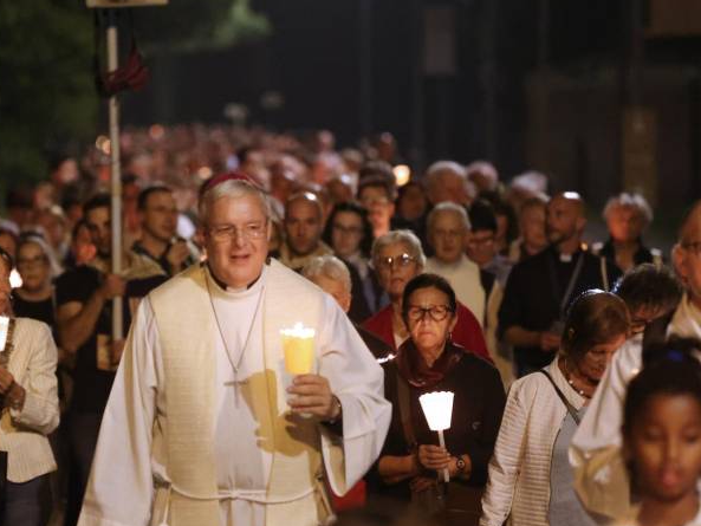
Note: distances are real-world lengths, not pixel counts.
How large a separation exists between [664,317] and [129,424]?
307cm

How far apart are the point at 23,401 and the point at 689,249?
6.07m

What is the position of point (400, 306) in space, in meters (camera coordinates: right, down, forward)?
(0.24, 0.21, 19.82)

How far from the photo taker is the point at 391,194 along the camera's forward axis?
101 ft

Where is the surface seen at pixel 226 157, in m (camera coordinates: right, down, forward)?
(-1.83, -1.55, 61.11)

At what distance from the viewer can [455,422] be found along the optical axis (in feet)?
54.7

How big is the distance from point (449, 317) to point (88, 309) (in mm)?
5758

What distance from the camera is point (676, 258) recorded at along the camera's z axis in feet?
39.0

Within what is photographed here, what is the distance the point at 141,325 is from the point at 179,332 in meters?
0.21

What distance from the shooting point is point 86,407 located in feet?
71.8

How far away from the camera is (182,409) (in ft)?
46.0

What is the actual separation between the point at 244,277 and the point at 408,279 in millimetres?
6810

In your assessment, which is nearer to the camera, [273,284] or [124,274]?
[273,284]

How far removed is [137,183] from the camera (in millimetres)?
33540

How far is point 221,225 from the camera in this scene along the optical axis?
1397cm

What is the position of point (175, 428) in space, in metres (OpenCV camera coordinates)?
(-0.59, 0.56, 14.02)

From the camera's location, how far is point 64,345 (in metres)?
22.8

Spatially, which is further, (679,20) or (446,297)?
(679,20)

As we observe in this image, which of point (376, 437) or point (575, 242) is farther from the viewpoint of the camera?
point (575, 242)

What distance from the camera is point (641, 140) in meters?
47.3

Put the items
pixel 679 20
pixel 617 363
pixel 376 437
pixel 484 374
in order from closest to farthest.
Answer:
1. pixel 617 363
2. pixel 376 437
3. pixel 484 374
4. pixel 679 20

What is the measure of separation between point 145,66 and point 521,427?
768 centimetres

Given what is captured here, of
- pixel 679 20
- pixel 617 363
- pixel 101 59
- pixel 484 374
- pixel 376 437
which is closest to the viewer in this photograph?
pixel 617 363
